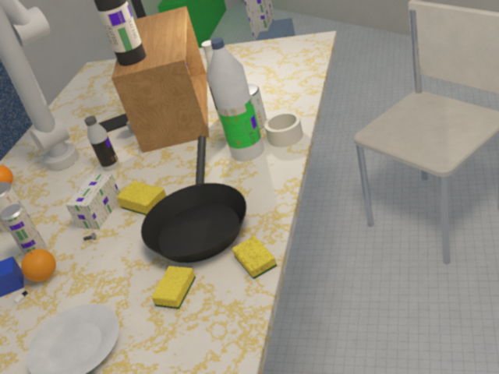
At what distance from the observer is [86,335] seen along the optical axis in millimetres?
1152

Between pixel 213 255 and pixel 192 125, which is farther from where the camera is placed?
pixel 192 125

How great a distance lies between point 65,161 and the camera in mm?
1669

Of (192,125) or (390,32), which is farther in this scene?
(390,32)

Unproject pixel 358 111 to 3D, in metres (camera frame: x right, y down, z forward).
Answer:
(0.608, -0.420, 3.330)

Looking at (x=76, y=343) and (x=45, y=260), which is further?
(x=45, y=260)

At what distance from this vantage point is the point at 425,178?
8.955ft

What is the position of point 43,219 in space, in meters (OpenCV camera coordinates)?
(-0.522, 0.082, 1.510)

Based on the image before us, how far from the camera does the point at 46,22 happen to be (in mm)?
1511

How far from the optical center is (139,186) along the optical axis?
4.780ft

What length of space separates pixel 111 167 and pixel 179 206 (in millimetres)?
319

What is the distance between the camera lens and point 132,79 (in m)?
1.523

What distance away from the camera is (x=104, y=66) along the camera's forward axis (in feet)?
7.264

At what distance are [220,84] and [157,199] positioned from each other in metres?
0.308

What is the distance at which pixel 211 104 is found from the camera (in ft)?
5.870

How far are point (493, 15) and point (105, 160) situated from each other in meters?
1.383

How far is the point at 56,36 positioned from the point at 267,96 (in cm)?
295.5

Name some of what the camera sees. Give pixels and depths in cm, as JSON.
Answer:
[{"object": "bottle", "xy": [234, 104], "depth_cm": 140.6}, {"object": "can", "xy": [22, 228], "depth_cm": 132.8}]
